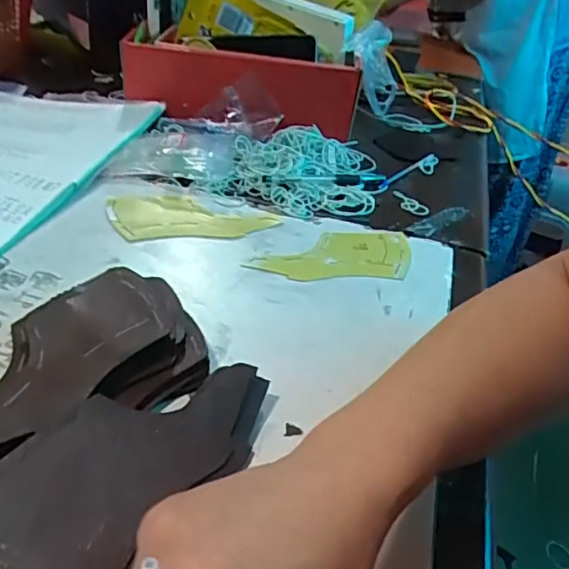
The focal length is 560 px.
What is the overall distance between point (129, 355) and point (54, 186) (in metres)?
0.262

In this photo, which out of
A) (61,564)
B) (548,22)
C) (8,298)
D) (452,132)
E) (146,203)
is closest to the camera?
(61,564)

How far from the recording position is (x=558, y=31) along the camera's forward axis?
1.198 m

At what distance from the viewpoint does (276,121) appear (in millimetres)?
657

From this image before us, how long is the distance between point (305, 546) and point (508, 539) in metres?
1.117

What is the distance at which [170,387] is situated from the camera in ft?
1.107

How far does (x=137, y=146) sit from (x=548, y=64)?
1.008 metres

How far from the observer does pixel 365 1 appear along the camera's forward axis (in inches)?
34.73

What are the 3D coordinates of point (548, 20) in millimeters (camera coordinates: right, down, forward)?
(573, -573, 1208)

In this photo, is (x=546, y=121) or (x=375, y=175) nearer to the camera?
(x=375, y=175)

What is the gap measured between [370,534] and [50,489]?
0.521ft

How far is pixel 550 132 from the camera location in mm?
1258

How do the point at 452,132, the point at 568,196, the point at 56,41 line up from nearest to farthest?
the point at 452,132 < the point at 56,41 < the point at 568,196

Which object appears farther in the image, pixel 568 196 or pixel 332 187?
pixel 568 196

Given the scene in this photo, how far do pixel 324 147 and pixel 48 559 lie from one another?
504mm

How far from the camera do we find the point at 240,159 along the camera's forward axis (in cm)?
60.0

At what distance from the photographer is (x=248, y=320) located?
1.324ft

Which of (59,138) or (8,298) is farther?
(59,138)

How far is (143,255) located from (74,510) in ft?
0.795

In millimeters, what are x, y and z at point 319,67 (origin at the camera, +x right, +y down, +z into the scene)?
(41, -252, 645)

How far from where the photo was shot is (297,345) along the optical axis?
0.382 meters

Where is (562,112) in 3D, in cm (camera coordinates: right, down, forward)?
(62.1, -38.3, 124.1)

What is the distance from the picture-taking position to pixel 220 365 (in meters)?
0.369
